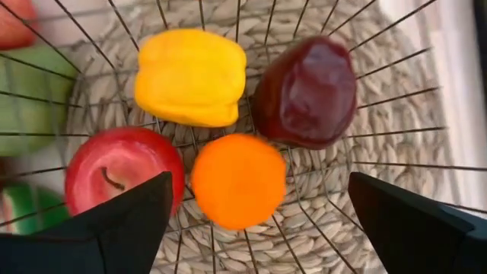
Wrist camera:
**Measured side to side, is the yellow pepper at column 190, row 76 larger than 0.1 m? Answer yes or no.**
no

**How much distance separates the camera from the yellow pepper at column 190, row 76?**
16 cm

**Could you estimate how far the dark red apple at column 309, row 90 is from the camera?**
17 cm

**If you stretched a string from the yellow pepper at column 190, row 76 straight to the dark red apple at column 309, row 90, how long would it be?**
8 cm

